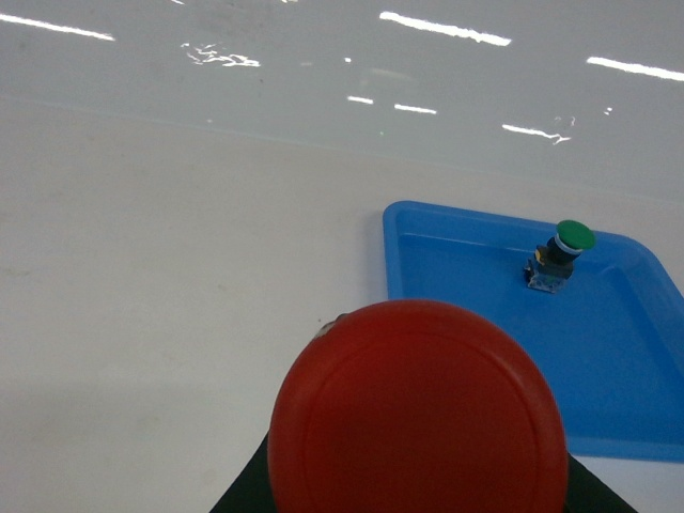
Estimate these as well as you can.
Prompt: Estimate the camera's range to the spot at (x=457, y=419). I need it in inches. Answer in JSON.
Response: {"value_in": 2.5}

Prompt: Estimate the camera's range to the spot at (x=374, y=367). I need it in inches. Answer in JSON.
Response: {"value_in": 2.5}

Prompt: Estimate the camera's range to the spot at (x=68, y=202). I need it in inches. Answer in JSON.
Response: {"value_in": 16.8}

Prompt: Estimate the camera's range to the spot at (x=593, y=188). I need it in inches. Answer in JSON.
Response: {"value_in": 24.8}

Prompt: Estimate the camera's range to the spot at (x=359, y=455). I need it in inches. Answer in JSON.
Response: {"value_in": 2.5}

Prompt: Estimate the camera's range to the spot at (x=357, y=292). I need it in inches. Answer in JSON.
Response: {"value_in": 16.2}

